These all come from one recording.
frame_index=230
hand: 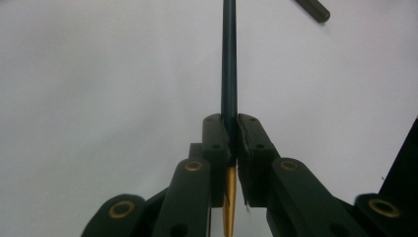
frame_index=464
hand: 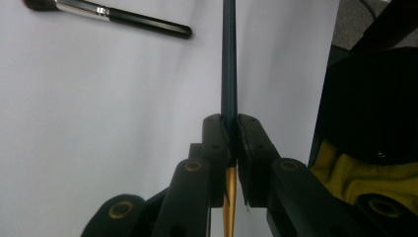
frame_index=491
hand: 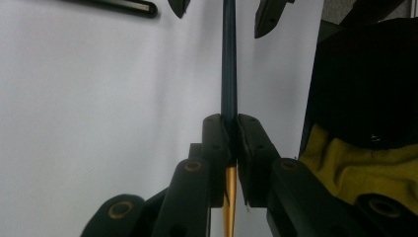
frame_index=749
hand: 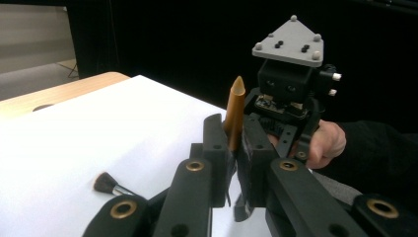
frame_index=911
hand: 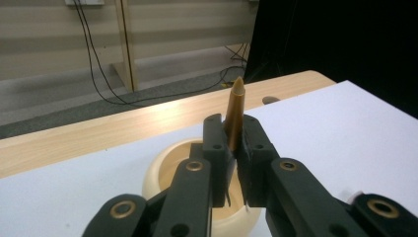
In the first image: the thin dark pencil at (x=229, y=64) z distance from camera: 92 millimetres
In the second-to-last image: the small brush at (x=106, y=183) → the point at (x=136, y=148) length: 94 millimetres
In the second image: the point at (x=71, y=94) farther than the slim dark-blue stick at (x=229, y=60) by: 85 millimetres
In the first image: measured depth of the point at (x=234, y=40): 93 millimetres
